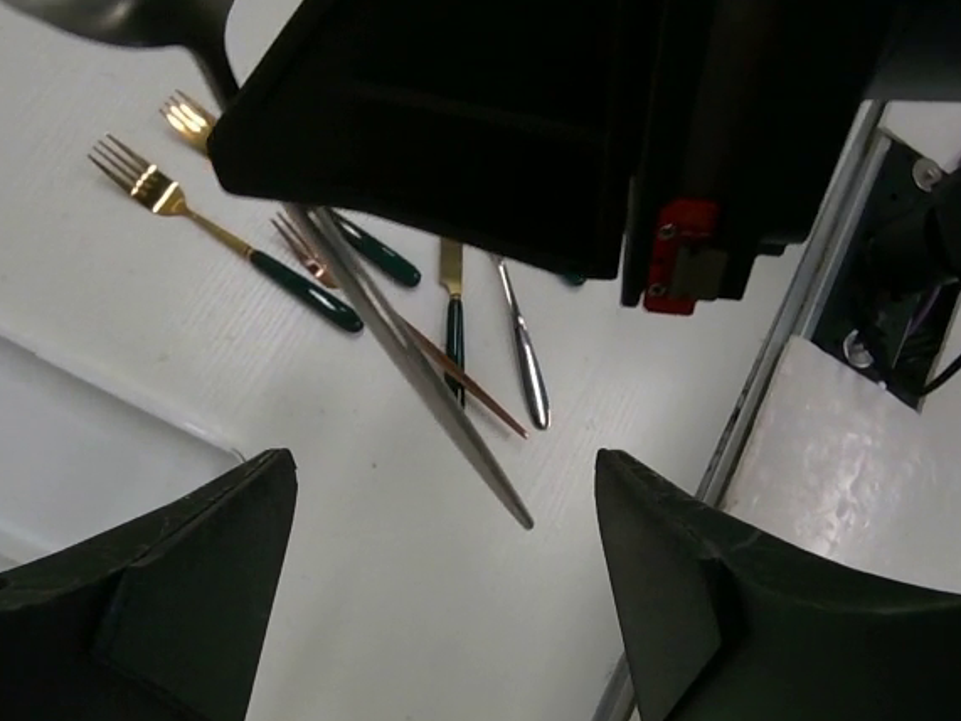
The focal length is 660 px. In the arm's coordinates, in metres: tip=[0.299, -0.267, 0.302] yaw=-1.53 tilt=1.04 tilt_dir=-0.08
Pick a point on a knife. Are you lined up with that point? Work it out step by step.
Knife: at (451, 277)
Going straight down, the gripper lands at: (365, 478)
Error right in the picture ≈ 0.057 m
Error up in the picture ≈ 0.136 m
Picture right, in the arm's axes = (cos(yaw), sin(yaw)) = (cos(-1.53), sin(-1.53)) = (0.041, -0.999)
Picture up, in the arm's axes = (-sin(yaw), cos(yaw)) = (0.999, 0.041)
Move = error right × picture right + error up × picture up = 0.057 × (0.041, -0.999) + 0.136 × (0.999, 0.041) = (0.138, -0.051) m
Goal = tip + move = (0.299, -0.267) + (0.138, -0.051) = (0.437, -0.318) m
Length of the move = √(0.138² + (-0.051)²) = 0.147 m
Lined up (within 0.02 m)? 0.147 ≥ 0.02, so no
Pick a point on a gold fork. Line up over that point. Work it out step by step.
Gold fork: at (133, 172)
Going straight down, the gripper lands at: (365, 478)
Error right in the picture ≈ -0.147 m
Error up in the picture ≈ 0.190 m
Picture right, in the arm's axes = (cos(yaw), sin(yaw)) = (cos(-1.53), sin(-1.53)) = (0.041, -0.999)
Picture up, in the arm's axes = (-sin(yaw), cos(yaw)) = (0.999, 0.041)
Move = error right × picture right + error up × picture up = -0.147 × (0.041, -0.999) + 0.190 × (0.999, 0.041) = (0.184, 0.155) m
Goal = tip + move = (0.299, -0.267) + (0.184, 0.155) = (0.483, -0.112) m
Length of the move = √(0.184² + 0.155²) = 0.241 m
Lined up to begin with (within 0.02 m)? 0.241 ≥ 0.02, so no
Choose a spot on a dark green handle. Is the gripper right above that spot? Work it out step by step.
Dark green handle: at (332, 307)
Going straight down, the gripper lands at: (365, 478)
Error right in the picture ≈ -0.024 m
Error up in the picture ≈ 0.110 m
Picture right, in the arm's axes = (cos(yaw), sin(yaw)) = (cos(-1.53), sin(-1.53)) = (0.041, -0.999)
Picture up, in the arm's axes = (-sin(yaw), cos(yaw)) = (0.999, 0.041)
Move = error right × picture right + error up × picture up = -0.024 × (0.041, -0.999) + 0.110 × (0.999, 0.041) = (0.109, 0.028) m
Goal = tip + move = (0.299, -0.267) + (0.109, 0.028) = (0.408, -0.239) m
Length of the move = √(0.109² + 0.028²) = 0.113 m
Lined up (within 0.02 m)? 0.113 ≥ 0.02, so no
